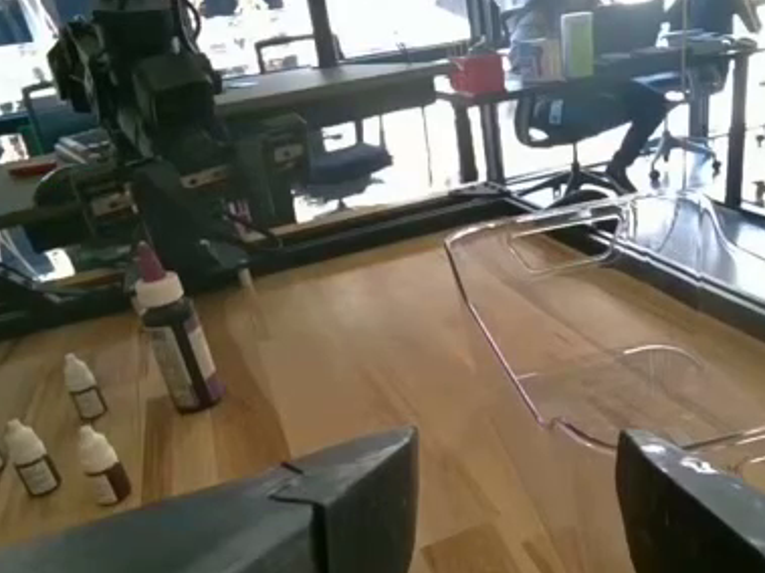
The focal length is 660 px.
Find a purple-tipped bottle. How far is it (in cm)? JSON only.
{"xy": [180, 350], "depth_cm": 43.7}
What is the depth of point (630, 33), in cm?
264.0
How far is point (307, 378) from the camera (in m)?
0.482
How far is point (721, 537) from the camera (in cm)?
7.2
